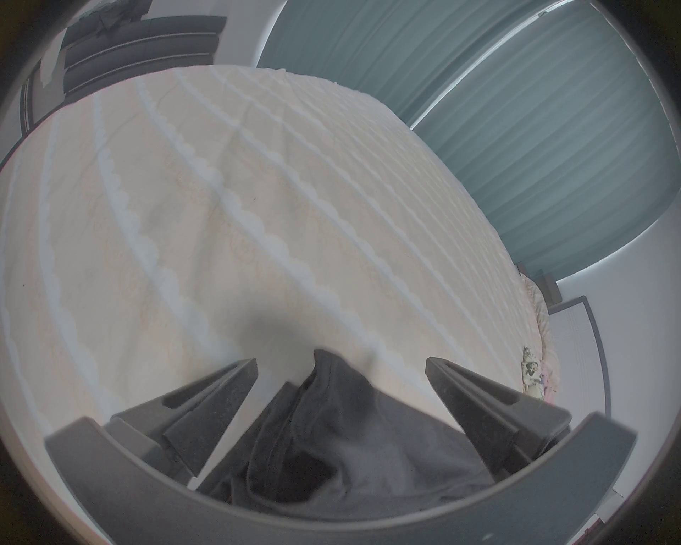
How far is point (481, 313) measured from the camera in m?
0.30

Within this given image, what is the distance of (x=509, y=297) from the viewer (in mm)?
504

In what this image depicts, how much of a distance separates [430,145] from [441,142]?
0.277 feet

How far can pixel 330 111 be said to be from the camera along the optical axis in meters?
0.34

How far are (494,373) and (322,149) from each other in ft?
1.61

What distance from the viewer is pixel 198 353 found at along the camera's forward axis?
86 mm

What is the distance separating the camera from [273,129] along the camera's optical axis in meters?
0.20

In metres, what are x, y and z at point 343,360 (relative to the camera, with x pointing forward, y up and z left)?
(0.133, -0.068, -0.003)

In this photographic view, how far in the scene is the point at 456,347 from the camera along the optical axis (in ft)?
0.71

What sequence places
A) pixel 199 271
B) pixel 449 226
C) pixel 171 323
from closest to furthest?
pixel 171 323, pixel 199 271, pixel 449 226

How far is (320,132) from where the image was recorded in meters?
0.26

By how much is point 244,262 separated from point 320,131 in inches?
10.78

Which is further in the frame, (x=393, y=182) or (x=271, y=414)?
(x=393, y=182)

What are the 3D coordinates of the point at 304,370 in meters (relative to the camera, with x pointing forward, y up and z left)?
(0.116, -0.067, 0.024)

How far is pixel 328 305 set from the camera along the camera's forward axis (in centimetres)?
14.6

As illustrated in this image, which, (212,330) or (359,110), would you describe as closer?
(212,330)

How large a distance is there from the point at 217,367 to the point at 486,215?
5.461 feet

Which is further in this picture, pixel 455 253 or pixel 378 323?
pixel 455 253

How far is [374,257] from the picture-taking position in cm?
19.7

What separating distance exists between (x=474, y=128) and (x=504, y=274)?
997 millimetres

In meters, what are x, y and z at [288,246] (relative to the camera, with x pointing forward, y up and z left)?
(0.148, 0.021, 0.042)

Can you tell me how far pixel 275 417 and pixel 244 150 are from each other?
242 mm

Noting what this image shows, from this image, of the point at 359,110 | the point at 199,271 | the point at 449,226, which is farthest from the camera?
the point at 359,110
